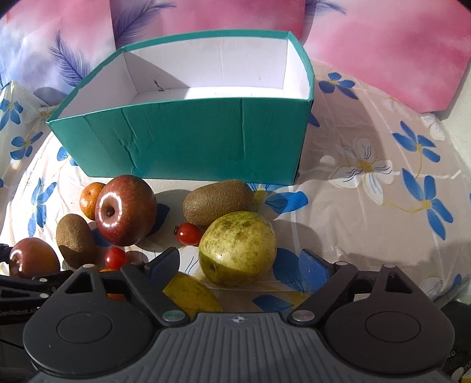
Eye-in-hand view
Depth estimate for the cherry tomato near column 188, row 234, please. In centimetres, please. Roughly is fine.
20 centimetres, roughly.

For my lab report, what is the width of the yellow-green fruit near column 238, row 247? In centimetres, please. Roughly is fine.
Probably around 6 centimetres.

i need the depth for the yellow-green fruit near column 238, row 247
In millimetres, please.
It's roughly 144 millimetres from the lens.

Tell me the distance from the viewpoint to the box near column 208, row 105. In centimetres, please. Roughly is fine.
15 centimetres from the camera.

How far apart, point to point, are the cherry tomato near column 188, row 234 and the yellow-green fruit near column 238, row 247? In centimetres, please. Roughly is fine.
Somewhere around 7 centimetres.

